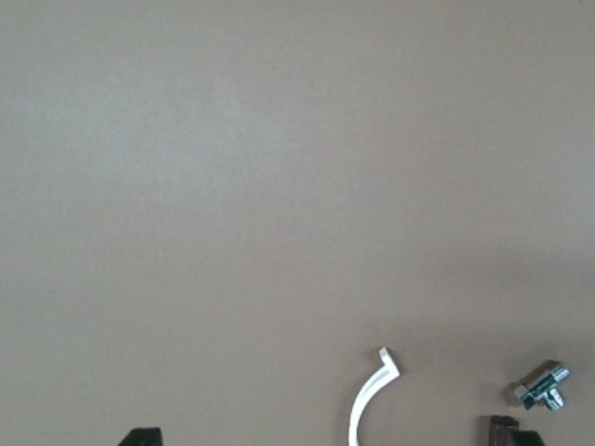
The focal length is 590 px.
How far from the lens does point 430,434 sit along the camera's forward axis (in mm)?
598

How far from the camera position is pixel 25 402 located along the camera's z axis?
0.647 m

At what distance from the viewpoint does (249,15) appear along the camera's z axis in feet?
1.967

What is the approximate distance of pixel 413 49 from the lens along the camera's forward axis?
0.582 m

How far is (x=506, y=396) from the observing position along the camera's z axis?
587 millimetres

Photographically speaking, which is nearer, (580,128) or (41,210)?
(580,128)

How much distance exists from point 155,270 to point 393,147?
10.77 inches

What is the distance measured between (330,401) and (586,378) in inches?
10.61

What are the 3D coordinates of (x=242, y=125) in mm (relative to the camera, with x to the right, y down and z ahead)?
(-54, -98, 606)

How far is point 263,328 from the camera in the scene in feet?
2.012

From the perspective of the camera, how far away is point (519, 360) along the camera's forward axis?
1.913 ft

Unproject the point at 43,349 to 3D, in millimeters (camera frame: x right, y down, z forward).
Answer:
(-261, 132, 641)

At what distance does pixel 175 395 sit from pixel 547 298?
15.73 inches

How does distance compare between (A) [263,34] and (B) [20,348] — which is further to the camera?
(B) [20,348]

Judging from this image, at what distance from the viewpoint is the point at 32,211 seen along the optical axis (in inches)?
25.01

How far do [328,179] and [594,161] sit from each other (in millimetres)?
271

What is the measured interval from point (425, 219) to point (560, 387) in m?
0.227

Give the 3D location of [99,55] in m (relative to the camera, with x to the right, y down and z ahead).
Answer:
(-0.195, -0.167, 0.619)

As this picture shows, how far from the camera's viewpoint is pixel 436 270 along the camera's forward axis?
0.589m

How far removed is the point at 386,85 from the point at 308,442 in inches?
14.83
